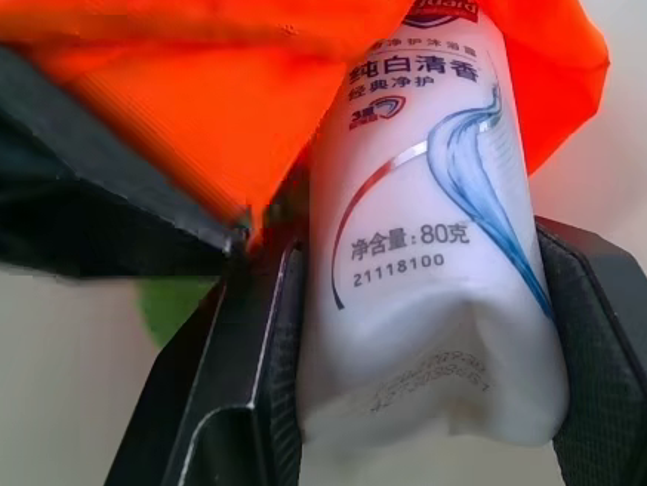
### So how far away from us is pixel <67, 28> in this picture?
6.3 cm

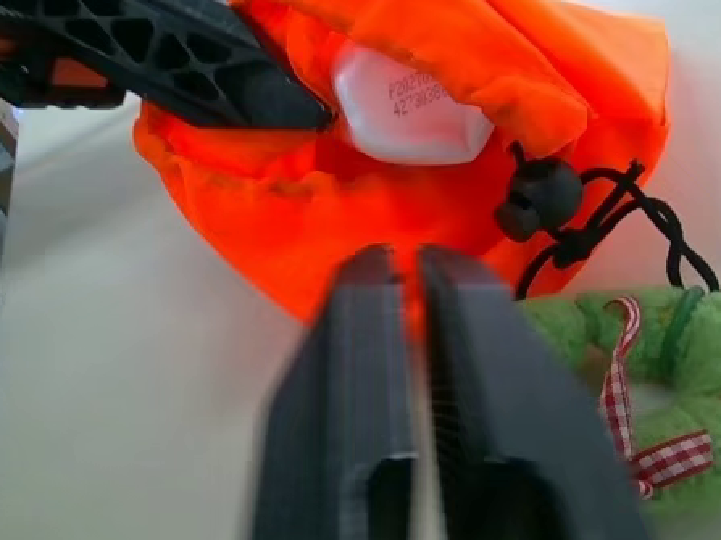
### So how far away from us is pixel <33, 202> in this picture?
27.7 cm

